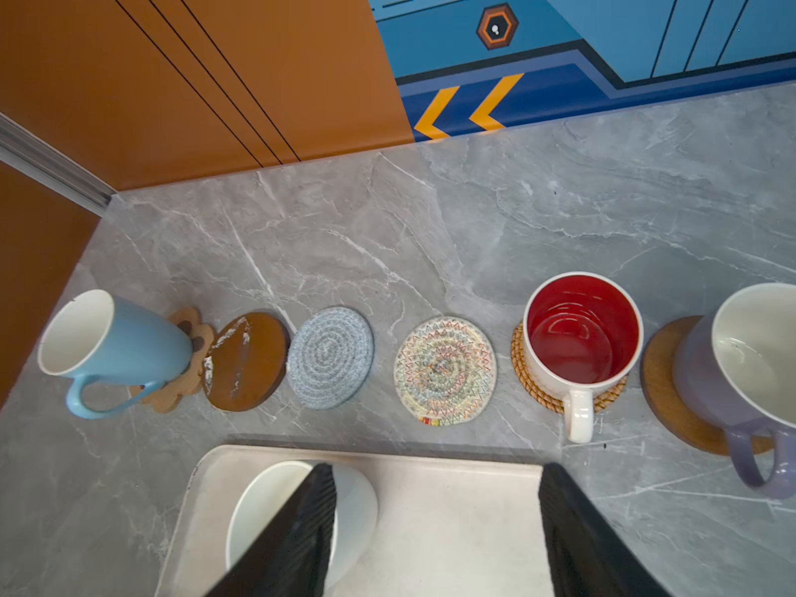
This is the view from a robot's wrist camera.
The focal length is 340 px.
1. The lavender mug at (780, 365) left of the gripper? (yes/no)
no
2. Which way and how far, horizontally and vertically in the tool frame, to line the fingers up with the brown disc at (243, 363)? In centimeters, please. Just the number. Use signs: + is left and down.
22.8, 16.2
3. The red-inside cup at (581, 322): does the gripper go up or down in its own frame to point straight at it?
down
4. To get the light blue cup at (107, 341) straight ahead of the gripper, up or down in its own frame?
down
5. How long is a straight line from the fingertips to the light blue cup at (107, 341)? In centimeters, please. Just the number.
39.5
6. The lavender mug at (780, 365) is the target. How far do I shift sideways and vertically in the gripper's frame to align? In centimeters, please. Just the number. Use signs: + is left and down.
-26.6, 8.0
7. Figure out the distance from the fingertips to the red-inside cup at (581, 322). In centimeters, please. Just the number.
26.6
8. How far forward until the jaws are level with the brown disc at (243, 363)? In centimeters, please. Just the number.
25.3
